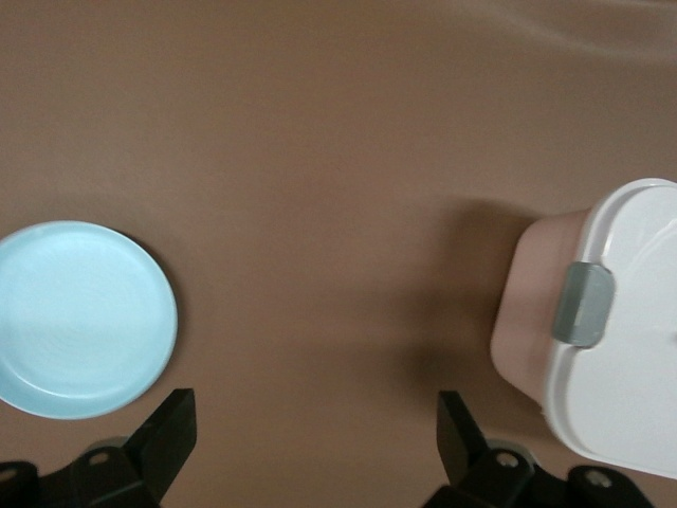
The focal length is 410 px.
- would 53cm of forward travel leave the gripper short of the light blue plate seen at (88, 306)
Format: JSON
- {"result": false}
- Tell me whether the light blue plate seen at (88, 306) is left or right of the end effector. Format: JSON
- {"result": "left"}
